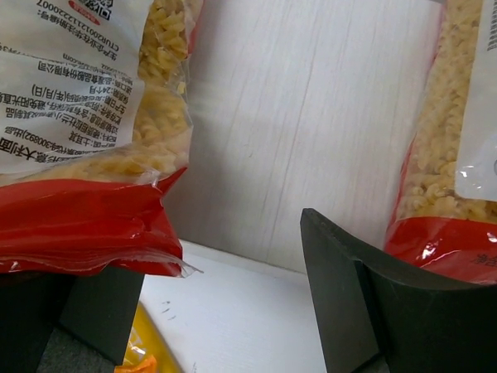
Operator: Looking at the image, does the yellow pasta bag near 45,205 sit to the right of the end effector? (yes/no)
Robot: No.
